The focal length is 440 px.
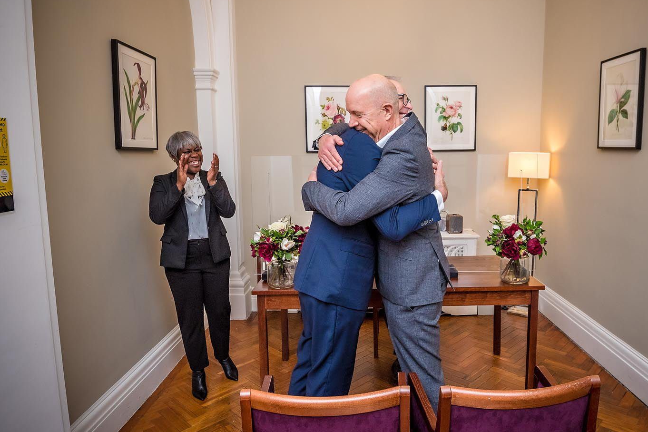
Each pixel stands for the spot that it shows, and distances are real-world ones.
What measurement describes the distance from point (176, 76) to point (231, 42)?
2.85 feet

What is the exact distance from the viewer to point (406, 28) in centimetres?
453

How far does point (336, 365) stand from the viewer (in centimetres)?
201

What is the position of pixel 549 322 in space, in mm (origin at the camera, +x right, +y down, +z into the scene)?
(2257, 1064, 4151)

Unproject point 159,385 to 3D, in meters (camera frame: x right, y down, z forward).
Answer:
(-1.17, 1.23, 3.36)

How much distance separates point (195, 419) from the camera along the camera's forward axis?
287cm

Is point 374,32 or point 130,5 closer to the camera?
point 130,5

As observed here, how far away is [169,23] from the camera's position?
3.71m

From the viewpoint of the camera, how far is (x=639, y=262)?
111 inches

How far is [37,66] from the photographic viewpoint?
2272mm

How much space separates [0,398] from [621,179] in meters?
3.69

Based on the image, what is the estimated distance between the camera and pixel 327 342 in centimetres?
198

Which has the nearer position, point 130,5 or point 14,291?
point 14,291

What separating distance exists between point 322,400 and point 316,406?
0.07 ft

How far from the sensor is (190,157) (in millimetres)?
2914

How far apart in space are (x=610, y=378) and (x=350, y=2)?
4166 millimetres

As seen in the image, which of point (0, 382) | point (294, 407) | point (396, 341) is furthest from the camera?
point (396, 341)

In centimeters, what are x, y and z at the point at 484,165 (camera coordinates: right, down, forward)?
(177, -56, 461)

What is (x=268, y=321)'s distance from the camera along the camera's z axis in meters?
4.78

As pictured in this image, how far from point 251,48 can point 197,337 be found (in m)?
3.00

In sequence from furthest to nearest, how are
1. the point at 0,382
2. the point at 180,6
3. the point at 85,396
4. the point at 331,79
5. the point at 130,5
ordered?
1. the point at 331,79
2. the point at 180,6
3. the point at 130,5
4. the point at 85,396
5. the point at 0,382

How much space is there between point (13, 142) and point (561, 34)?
4.37 meters
